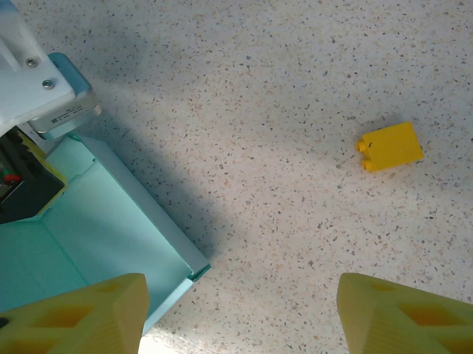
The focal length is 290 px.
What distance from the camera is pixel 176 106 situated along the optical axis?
273mm

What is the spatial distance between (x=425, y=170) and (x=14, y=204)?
1.019ft

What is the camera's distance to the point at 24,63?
16.5 centimetres

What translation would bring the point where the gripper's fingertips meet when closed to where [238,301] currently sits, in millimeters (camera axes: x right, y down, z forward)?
(-1, 67, 148)

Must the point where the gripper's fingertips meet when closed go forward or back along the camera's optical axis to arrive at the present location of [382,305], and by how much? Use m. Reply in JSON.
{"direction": "back", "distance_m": 0.025}

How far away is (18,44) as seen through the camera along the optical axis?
0.168m

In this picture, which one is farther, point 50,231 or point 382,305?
point 50,231

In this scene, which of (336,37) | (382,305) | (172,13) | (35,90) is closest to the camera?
(382,305)

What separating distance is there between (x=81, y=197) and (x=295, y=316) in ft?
0.716

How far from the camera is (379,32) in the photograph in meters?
0.256

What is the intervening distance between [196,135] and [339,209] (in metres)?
0.141

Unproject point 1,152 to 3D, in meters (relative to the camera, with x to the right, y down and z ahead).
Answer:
(-0.141, -0.016, 0.171)

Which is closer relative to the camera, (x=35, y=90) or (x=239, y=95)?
(x=35, y=90)

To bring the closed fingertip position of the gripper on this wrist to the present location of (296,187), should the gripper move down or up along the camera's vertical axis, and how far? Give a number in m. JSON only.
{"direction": "up", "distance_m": 0.028}

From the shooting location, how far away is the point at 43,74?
0.542ft

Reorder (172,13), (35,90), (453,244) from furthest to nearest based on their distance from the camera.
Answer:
1. (172,13)
2. (453,244)
3. (35,90)

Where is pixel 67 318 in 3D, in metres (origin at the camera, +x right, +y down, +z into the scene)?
(-0.043, 0.035, 0.072)

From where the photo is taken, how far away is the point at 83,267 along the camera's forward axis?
10.38 inches

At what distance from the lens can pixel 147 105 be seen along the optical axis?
27.7 cm

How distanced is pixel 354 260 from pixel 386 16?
0.218 metres

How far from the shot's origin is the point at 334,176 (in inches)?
9.63

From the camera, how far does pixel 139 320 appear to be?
3.46 inches

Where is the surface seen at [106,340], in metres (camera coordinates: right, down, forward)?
(-0.031, 0.038, 0.067)

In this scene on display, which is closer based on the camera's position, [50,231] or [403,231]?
[403,231]

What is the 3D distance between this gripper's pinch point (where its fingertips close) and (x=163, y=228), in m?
0.151

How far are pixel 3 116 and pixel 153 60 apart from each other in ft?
0.529

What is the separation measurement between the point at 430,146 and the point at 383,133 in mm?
46
